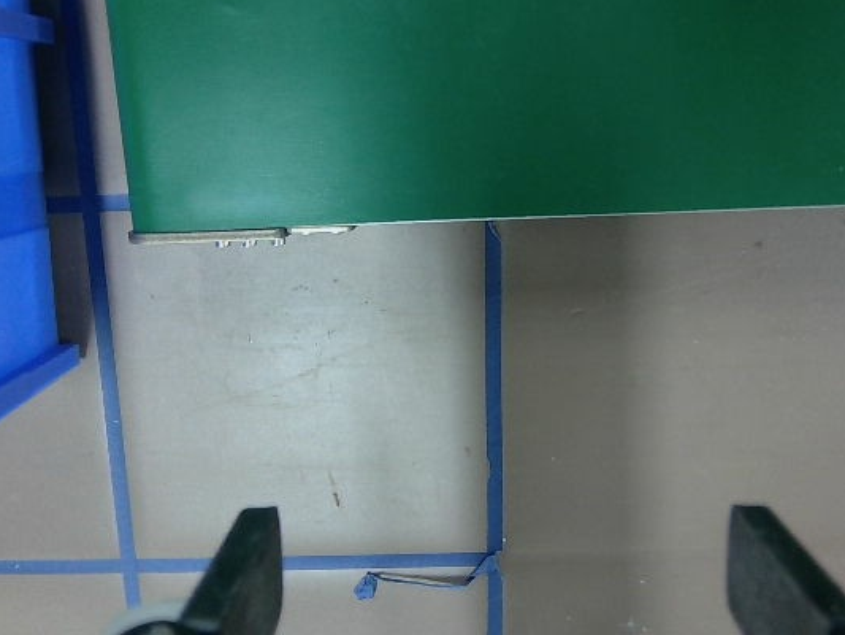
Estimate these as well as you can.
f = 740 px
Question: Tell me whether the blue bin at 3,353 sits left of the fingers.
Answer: Yes.

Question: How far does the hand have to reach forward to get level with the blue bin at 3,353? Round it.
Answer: The blue bin at 3,353: 0.23 m.

